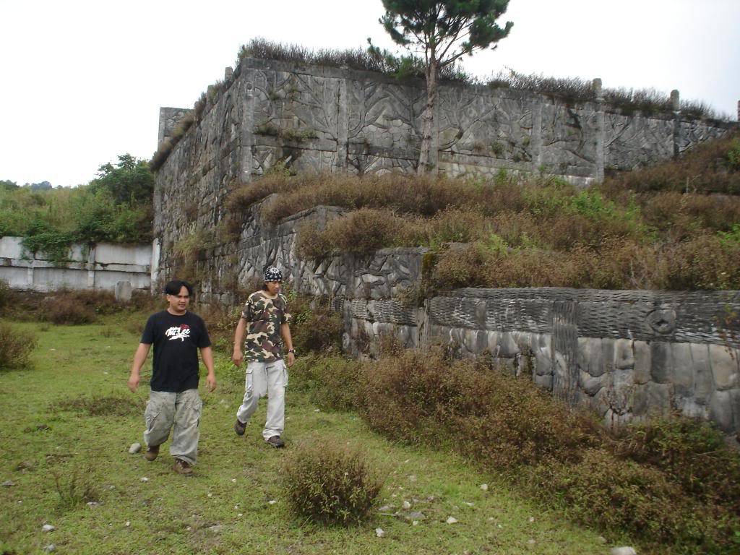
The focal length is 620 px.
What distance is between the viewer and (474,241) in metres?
8.29

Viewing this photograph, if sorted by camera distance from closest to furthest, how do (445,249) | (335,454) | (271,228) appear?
(335,454) → (445,249) → (271,228)

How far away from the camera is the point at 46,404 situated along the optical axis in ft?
26.1

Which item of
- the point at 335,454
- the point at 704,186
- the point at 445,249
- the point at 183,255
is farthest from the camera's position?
the point at 183,255

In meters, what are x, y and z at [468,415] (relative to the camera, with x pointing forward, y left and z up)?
(6.07, -0.96, -1.35)

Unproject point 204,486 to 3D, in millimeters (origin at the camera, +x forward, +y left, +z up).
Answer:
(5281, 1410, -1778)

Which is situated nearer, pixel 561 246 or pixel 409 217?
pixel 561 246

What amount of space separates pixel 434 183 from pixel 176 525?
9.01 meters

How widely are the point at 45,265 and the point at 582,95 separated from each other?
20.4 meters

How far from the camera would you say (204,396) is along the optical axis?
8664mm

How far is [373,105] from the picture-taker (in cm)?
1619

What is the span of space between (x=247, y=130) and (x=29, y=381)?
8160mm

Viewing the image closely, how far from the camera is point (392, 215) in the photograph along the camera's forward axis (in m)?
10.2

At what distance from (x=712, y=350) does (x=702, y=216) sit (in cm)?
862

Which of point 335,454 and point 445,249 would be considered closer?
point 335,454

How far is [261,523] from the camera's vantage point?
452 centimetres

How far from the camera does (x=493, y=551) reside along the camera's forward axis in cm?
411

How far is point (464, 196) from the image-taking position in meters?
12.1

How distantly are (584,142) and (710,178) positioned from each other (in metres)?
3.47

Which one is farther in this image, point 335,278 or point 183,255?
point 183,255

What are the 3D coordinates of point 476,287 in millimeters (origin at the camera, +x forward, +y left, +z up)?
(7227, -1240, -122)

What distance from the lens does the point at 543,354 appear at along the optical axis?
6.00 m

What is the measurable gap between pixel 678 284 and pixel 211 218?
1484 cm
